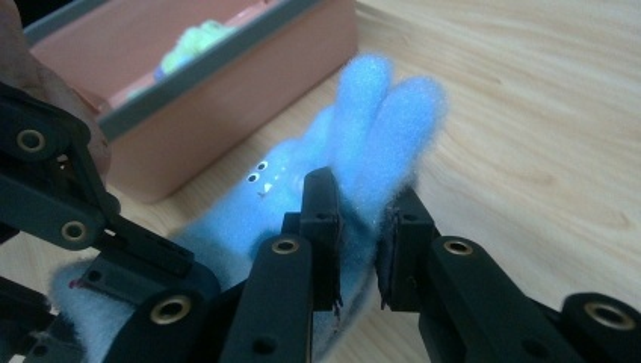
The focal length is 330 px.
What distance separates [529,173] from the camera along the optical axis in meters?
0.211

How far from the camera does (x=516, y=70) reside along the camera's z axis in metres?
0.260

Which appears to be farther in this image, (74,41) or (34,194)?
(74,41)

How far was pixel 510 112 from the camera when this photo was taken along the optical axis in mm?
240

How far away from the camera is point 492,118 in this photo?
9.46 inches

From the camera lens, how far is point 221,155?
0.897 ft

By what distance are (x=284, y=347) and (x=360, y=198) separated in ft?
0.168

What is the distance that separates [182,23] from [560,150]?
1.232 ft

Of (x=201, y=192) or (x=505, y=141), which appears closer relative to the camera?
(x=505, y=141)

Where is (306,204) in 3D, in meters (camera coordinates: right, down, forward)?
(-0.003, 0.006, 0.081)

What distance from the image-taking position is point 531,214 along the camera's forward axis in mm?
197

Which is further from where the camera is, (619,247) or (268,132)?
(268,132)

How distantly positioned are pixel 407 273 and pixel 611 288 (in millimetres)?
161

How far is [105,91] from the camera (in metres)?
0.349

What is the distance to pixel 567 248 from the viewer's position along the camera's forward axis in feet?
0.598

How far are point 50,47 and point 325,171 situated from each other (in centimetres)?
34.2

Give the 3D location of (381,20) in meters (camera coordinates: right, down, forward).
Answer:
(0.063, -0.164, 0.334)
